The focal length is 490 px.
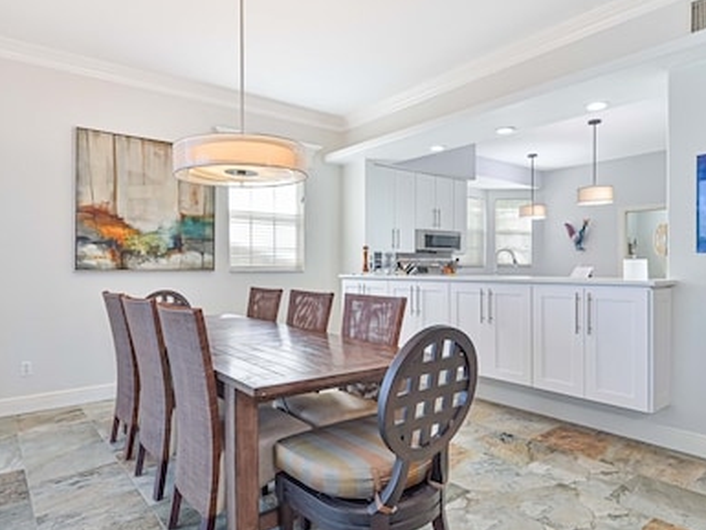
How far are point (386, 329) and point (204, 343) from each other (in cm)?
124

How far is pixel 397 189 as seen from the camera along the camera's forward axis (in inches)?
226

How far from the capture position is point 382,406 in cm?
145

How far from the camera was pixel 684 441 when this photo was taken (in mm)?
3051

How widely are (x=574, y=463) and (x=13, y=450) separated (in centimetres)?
343

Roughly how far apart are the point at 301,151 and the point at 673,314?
98.5 inches

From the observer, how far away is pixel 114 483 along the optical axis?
2631mm

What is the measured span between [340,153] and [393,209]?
90 centimetres

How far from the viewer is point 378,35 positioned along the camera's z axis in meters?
3.72

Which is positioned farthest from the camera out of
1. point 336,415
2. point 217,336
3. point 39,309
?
point 39,309

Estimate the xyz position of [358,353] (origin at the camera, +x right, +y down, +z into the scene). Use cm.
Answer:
(3, 43, 239)

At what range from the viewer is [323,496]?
1741mm

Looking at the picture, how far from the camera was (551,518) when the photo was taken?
89.8 inches

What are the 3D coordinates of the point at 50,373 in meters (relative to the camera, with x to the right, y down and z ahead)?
(-2.42, 0.87, 3.92)

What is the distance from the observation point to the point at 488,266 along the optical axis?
8.31 m

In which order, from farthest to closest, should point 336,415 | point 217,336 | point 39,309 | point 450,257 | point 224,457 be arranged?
1. point 450,257
2. point 39,309
3. point 217,336
4. point 336,415
5. point 224,457

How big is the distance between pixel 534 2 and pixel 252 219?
314cm

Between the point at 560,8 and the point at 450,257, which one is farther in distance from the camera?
the point at 450,257

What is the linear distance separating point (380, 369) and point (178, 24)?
2.96 m

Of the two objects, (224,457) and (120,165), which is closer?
(224,457)

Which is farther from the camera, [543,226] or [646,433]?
[543,226]

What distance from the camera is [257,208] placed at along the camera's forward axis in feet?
16.8

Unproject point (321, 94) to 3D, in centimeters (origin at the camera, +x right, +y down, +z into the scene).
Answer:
(-32, -172, 499)
